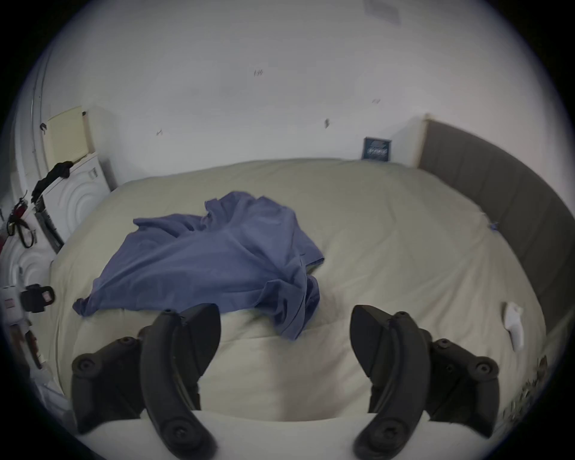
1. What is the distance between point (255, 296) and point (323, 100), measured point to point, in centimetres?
About 89.6 cm
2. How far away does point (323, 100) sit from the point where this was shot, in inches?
About 26.7 in
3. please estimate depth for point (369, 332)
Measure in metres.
About 0.070 m
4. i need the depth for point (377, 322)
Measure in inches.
About 2.6 in
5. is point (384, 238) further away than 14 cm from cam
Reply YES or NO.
YES
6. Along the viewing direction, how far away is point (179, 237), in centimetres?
About 30.9 cm
